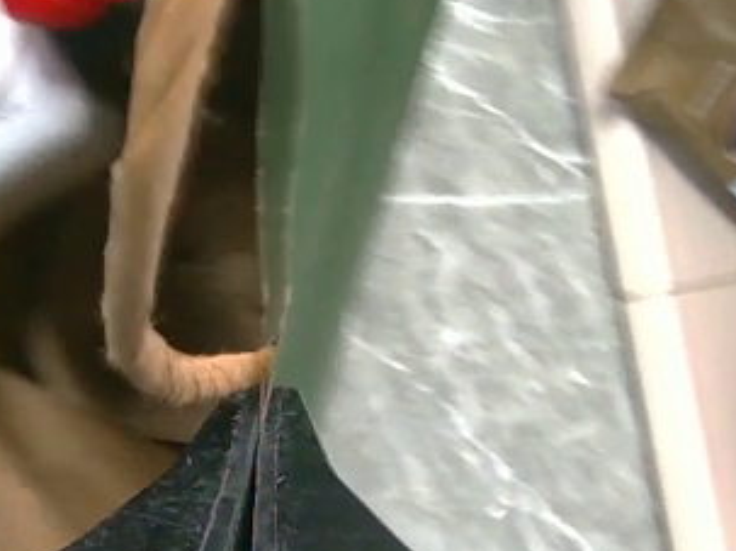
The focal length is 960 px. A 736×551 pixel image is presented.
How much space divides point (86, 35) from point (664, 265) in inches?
16.57

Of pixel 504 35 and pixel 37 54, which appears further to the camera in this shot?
pixel 504 35

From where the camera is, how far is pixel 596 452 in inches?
19.71

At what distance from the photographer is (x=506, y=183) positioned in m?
0.501

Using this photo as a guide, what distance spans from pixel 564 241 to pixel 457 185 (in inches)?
2.69

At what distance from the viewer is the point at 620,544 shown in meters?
0.499

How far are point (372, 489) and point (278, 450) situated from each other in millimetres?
341

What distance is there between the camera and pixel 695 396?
1.644ft

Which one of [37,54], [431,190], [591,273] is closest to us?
[37,54]

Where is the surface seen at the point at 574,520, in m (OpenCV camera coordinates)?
(0.104, 0.124, 0.489)

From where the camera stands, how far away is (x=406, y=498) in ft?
1.478

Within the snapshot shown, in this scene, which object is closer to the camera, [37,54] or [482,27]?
[37,54]

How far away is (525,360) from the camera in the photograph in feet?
1.609

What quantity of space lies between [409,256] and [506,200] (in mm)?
66

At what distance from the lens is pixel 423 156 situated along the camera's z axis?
48.1cm

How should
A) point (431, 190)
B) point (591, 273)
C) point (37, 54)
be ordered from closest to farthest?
point (37, 54), point (431, 190), point (591, 273)

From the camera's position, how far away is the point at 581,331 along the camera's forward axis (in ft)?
1.665

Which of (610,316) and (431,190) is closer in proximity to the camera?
(431,190)

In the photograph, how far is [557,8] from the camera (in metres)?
0.531

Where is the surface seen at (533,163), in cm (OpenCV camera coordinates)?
(8.6, -5.9, 50.9)

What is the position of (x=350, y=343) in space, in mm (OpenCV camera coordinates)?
(-8, 32, 449)

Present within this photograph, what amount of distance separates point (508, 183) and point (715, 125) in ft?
0.346

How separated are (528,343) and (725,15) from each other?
196mm
